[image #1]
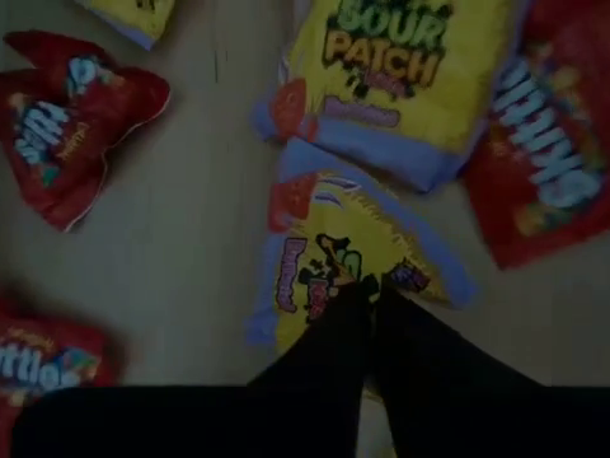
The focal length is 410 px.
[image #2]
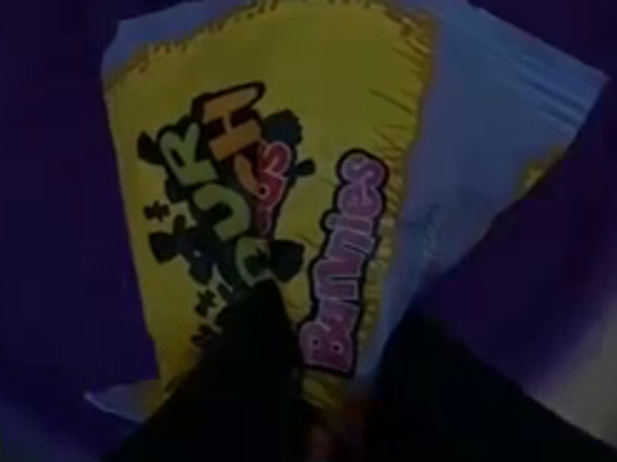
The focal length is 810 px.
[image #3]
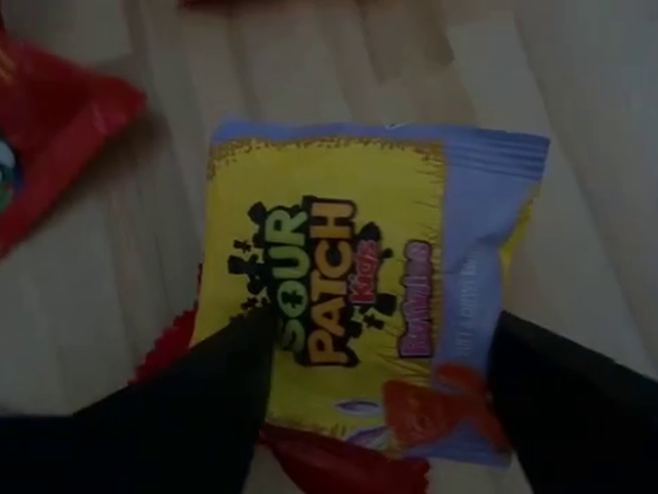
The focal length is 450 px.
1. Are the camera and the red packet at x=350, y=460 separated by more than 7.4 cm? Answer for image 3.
yes
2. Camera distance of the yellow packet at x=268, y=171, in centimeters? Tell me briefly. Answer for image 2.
About 9.6 cm from the camera.
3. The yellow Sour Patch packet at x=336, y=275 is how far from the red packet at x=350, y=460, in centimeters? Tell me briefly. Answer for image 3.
Around 4.3 cm, point to point.
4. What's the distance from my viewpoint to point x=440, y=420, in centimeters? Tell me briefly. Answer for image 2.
It's roughly 7.2 cm from the lens.
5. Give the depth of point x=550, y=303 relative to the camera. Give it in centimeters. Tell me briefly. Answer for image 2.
Close to 17.4 cm.
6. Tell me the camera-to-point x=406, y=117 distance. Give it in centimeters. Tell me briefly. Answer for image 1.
The depth is 13.0 cm.
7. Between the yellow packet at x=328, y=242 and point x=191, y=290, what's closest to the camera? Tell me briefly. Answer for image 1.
The yellow packet at x=328, y=242 is closer to the camera.
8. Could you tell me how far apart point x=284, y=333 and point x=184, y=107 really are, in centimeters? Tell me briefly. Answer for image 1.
They're about 10.0 cm apart.
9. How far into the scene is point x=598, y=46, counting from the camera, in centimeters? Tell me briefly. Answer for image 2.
Around 15.2 cm.
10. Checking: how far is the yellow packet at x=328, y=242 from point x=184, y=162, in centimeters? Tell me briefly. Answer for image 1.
Looks like 7.9 cm.
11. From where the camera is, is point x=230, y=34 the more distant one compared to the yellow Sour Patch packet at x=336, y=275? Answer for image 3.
yes
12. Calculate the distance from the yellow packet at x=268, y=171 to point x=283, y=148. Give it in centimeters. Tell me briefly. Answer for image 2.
Somewhere around 0.3 cm.
